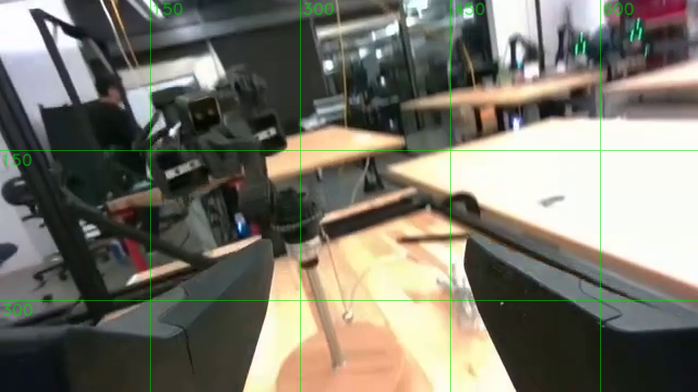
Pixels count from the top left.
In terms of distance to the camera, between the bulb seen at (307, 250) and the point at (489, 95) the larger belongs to the point at (489, 95).
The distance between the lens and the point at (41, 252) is 3352 mm.
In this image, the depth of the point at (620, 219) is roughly 567 mm.
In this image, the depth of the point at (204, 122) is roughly 465 mm.
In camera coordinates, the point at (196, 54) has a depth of 4009 mm.
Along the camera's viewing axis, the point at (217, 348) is 68 mm out.
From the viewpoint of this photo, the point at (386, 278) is 579 mm away.
